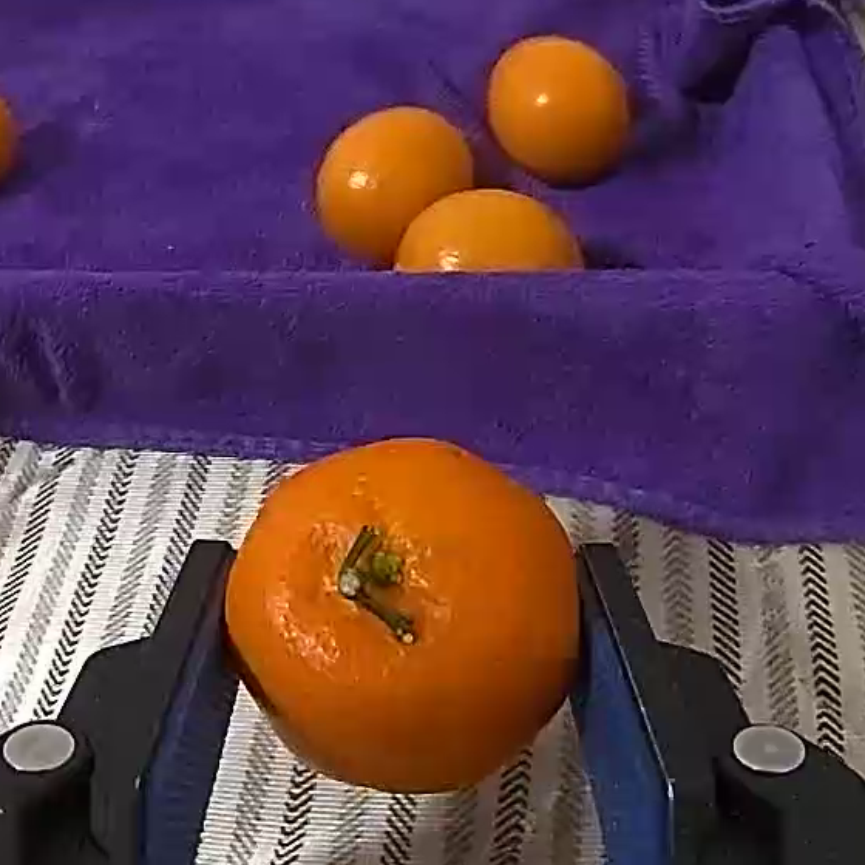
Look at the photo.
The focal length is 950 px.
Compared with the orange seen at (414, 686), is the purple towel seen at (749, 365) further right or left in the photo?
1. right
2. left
1.
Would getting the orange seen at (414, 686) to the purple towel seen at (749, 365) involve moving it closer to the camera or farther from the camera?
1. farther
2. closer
1.
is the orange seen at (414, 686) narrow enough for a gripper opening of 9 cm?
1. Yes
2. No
1.
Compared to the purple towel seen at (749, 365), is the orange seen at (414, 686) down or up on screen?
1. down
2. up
1.
